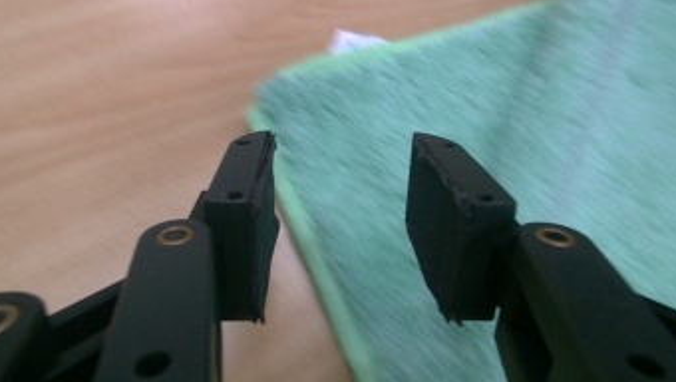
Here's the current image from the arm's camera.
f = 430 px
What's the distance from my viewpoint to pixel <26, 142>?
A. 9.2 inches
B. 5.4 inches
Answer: B
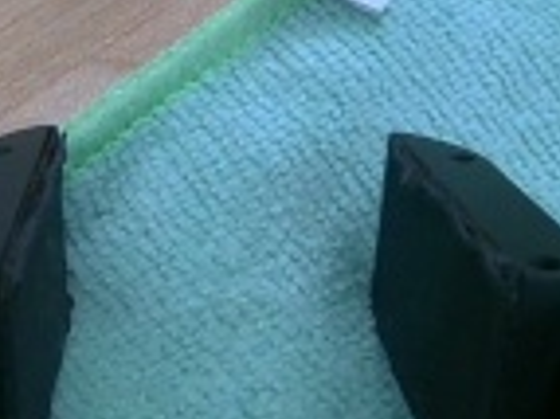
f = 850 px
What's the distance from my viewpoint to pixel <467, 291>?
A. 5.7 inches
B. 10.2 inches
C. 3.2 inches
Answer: C
